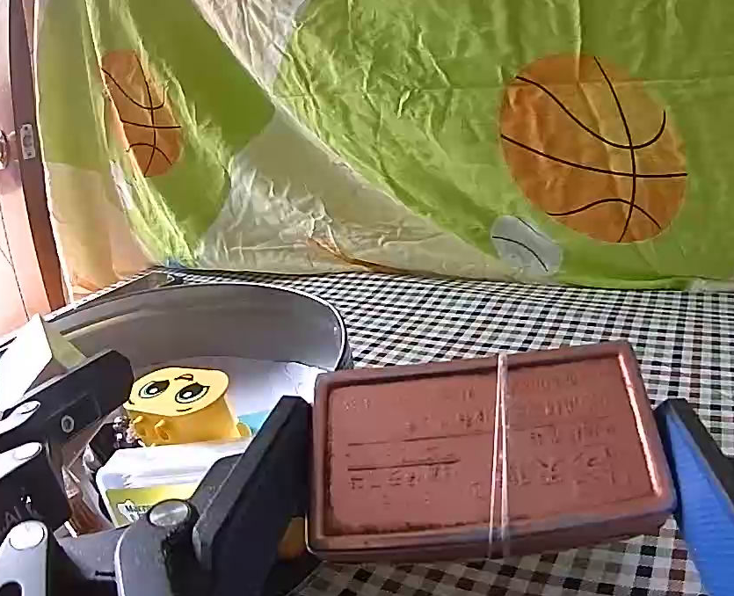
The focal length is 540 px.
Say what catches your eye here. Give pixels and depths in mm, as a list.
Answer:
- yellow emoji-face box (180, 403): 232 mm

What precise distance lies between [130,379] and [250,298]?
0.207 meters

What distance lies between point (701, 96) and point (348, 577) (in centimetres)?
39.8

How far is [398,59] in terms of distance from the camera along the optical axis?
0.435m

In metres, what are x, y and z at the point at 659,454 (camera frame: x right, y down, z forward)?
(0.055, 0.032, 0.091)

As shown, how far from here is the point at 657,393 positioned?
29.3cm

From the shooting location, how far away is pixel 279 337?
0.375m

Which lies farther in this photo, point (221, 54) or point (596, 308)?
point (221, 54)

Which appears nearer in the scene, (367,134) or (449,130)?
(449,130)

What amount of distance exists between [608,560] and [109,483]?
0.208 metres

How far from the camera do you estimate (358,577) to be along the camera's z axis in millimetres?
209

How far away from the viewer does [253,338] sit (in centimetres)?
38.8

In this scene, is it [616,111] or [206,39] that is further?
[206,39]

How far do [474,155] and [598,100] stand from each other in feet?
0.378

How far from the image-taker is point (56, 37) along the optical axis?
0.613 m

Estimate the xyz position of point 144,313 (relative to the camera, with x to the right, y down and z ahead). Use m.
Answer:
(-0.172, 0.014, 0.391)

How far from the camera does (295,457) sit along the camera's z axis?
4.14 inches

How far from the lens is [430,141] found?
454 millimetres
